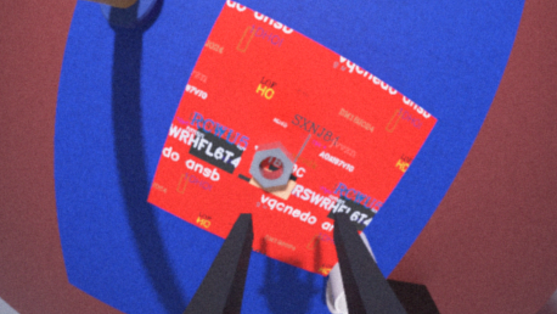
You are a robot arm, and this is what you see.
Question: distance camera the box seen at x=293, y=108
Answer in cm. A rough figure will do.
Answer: 21

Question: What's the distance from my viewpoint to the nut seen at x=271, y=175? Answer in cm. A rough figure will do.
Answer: 23

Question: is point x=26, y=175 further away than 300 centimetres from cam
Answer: No.

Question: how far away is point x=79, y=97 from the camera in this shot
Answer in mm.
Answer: 305

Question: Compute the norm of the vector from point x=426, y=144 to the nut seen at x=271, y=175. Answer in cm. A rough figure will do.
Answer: 23

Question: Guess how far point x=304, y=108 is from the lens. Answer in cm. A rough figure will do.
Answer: 21

